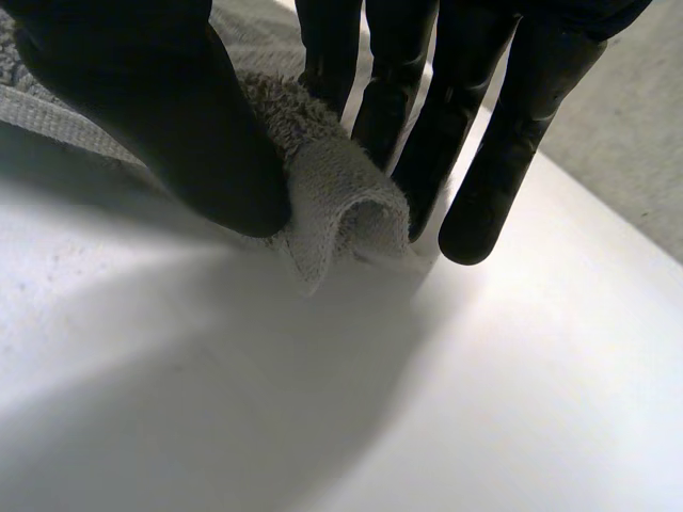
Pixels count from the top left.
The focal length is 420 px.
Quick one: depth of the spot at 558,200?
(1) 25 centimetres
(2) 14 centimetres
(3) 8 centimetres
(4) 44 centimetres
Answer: (4) 44 centimetres
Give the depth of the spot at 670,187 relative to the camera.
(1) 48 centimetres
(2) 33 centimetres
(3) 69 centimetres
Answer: (1) 48 centimetres
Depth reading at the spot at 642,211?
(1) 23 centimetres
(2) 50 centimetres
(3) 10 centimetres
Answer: (2) 50 centimetres
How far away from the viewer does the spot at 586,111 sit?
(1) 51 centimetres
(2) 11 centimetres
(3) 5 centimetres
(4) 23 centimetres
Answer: (1) 51 centimetres
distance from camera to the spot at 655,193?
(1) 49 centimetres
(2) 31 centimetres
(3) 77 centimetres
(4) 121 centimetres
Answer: (1) 49 centimetres
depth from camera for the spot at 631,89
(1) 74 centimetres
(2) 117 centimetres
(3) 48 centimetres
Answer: (3) 48 centimetres
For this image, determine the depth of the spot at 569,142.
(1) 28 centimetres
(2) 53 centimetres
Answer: (2) 53 centimetres
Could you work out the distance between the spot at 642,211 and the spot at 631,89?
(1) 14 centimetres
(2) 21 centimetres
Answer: (1) 14 centimetres
